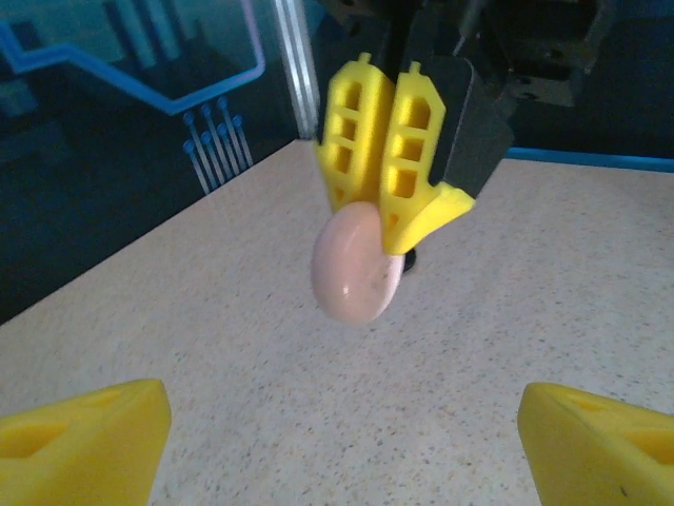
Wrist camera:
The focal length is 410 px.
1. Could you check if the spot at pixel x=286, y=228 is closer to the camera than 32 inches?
yes
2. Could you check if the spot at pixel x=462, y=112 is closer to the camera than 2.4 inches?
no
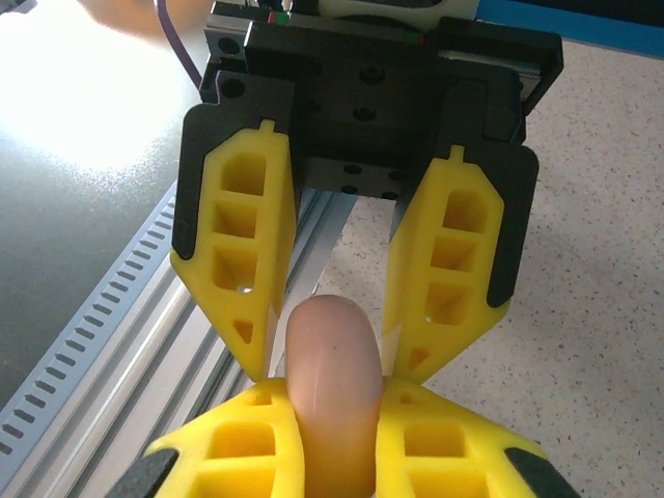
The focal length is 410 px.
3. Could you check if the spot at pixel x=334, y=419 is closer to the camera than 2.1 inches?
no
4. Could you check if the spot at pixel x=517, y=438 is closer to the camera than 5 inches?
yes
